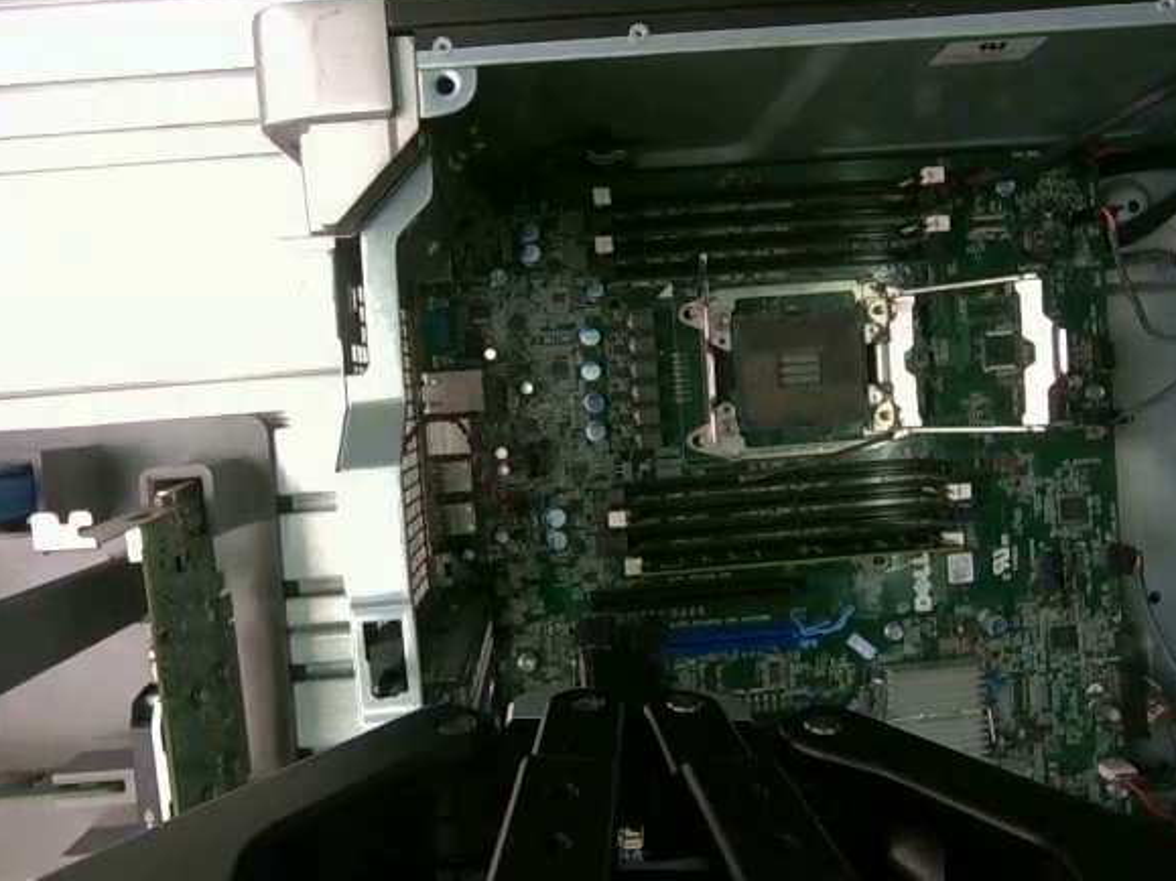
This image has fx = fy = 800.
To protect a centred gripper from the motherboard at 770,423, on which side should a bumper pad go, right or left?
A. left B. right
B
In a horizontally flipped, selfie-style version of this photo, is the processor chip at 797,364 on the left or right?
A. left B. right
A
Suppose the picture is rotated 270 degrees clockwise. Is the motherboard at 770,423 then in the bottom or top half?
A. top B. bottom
A
